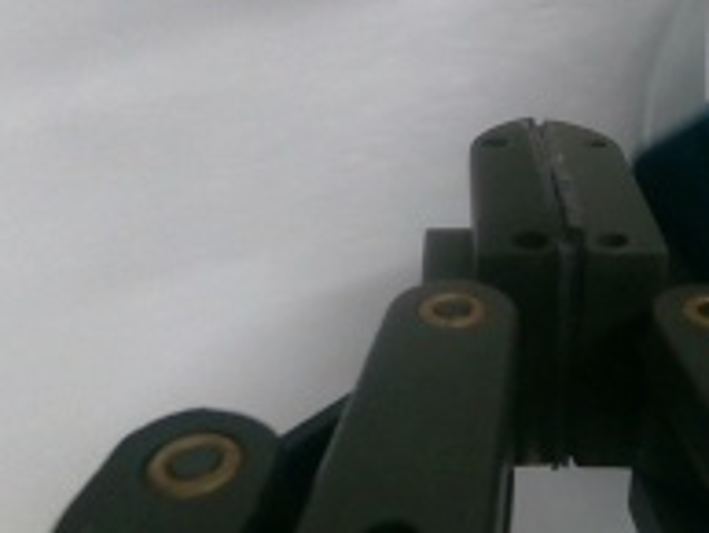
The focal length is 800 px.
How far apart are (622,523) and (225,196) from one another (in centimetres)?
8.6

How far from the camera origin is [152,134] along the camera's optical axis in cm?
13.1

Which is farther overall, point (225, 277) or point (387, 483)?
point (225, 277)

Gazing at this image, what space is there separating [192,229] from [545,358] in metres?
0.07

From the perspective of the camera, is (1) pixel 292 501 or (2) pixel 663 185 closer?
(1) pixel 292 501

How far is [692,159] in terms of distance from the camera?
3.33 inches

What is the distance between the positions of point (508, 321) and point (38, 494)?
0.08 m

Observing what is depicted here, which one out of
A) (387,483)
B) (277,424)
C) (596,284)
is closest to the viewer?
(387,483)

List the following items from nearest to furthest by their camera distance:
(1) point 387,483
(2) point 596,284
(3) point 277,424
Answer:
(1) point 387,483 < (2) point 596,284 < (3) point 277,424

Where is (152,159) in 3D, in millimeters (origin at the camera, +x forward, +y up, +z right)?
(131, 17, -31)

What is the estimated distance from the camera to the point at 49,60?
131 mm

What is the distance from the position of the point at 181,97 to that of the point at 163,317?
35 mm

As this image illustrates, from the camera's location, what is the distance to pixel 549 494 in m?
0.13

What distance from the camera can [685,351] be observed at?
0.220 feet

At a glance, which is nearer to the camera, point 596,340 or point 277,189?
point 596,340

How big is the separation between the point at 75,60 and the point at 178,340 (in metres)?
0.05

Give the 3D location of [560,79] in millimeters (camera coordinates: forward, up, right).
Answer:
(139, 34, 38)

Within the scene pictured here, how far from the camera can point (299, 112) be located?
0.441ft

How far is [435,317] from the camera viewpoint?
7.6cm

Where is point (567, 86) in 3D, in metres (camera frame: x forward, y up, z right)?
(0.139, 0.033, 0.039)

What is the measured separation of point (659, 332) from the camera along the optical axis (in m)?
0.07

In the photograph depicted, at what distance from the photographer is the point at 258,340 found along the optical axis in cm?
12.9
